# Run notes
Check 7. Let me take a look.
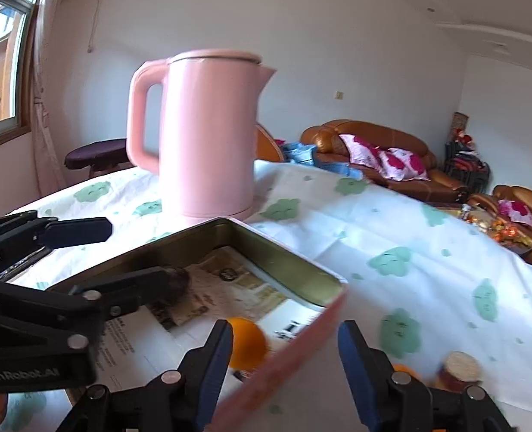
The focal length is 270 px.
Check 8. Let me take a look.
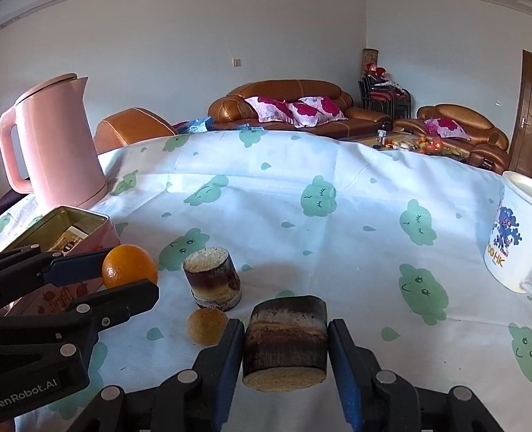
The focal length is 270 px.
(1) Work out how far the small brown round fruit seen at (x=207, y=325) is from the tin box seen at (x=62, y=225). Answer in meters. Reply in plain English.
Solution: Straight line: 0.286 meters.
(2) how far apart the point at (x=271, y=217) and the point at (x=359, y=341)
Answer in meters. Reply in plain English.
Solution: Estimated: 0.167 meters.
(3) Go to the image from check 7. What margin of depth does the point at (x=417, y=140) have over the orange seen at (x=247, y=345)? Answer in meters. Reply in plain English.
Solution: Close to 2.869 meters.
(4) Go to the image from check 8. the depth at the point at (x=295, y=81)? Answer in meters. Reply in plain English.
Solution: It's roughly 2.909 meters from the lens.
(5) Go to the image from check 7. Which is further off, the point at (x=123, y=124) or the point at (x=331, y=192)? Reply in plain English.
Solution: the point at (x=123, y=124)
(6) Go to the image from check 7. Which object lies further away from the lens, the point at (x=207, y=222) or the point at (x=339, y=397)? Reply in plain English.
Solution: The point at (x=207, y=222) is more distant.
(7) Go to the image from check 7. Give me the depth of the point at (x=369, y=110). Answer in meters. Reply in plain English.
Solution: It's about 2.843 meters away.
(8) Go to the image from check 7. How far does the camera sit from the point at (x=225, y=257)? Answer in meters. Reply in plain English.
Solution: Roughly 0.272 meters from the viewpoint.
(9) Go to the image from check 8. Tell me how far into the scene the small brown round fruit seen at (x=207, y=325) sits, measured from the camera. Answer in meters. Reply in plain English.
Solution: I'd estimate 0.148 meters.
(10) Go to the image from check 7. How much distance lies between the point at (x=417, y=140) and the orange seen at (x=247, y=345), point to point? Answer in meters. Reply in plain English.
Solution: Close to 3.677 meters.
